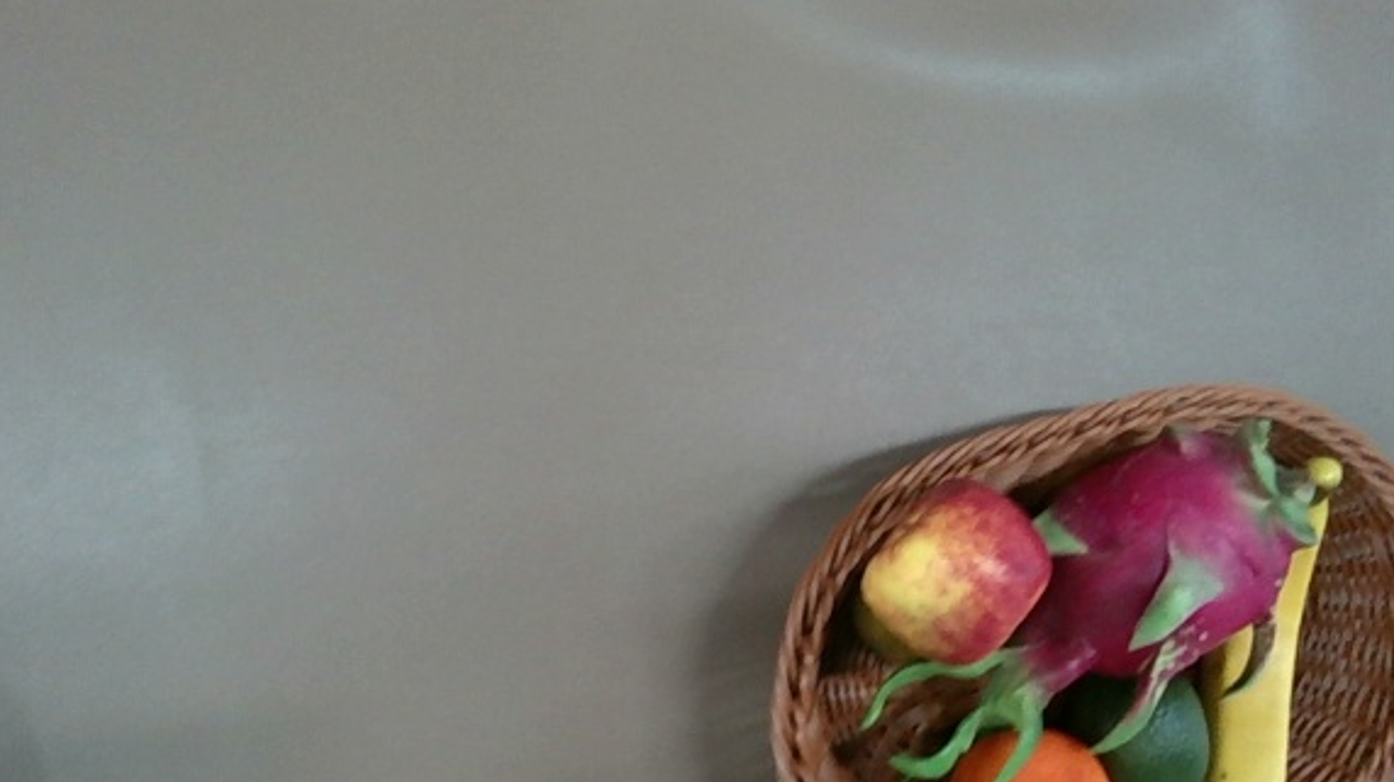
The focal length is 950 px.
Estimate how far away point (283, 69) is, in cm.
43.3
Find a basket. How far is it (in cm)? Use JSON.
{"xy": [1373, 629], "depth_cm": 48.1}
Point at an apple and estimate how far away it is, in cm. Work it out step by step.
Location: (961, 568)
Edge pixels: (904, 645), (1014, 502)
Size in pixels = √((1014 - 904)² + (645 - 502)²) = 180 px
Physical size ≈ 7.2 cm
Depth = focal length × physical size / size in pixels = 950 × 7.2 / 180 = 38.0 cm
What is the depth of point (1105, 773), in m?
0.443
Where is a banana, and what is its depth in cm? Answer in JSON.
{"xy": [1248, 673], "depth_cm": 42.1}
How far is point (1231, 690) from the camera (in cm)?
42.4
